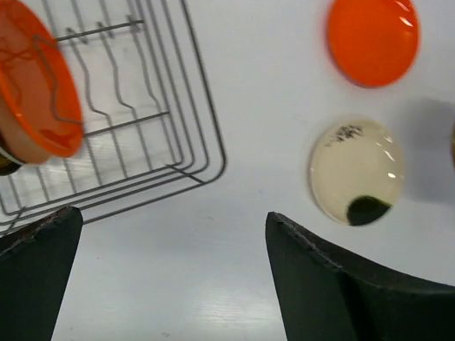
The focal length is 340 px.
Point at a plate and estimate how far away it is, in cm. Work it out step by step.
Position in the image: (357, 167)
Edges: (356, 118), (356, 225)
Span in the image = 225 - 118 = 107 px
Real span ≈ 15.1 cm
Depth = focal length · real span / span in the image = 340 · 15.1 / 107 = 48.0 cm
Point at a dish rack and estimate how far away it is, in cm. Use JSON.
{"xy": [120, 24], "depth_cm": 40.7}
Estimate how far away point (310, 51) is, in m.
0.47
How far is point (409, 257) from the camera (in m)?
0.52
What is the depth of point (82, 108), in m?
0.40
